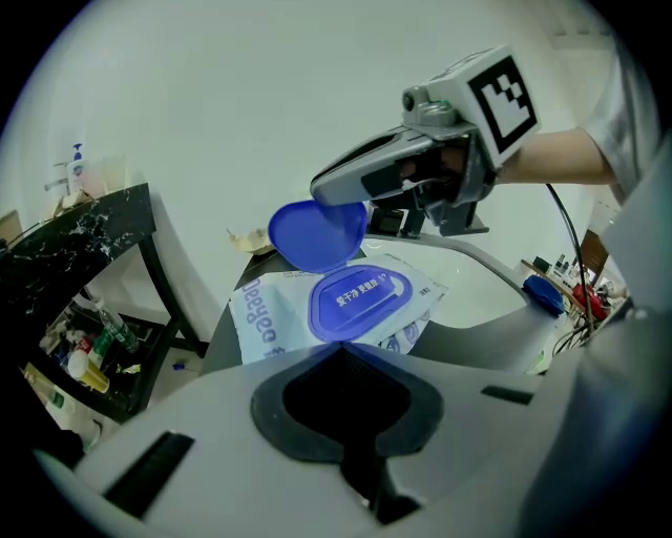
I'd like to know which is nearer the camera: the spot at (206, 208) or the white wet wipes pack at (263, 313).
The white wet wipes pack at (263, 313).
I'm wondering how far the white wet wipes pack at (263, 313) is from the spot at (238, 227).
40.8 cm.
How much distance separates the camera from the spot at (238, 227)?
40.5 cm.
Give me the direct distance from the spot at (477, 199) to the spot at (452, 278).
38.4 cm.
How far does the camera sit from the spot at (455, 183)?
9.4 cm.
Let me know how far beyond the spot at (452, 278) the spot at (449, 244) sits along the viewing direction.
10.8 cm.
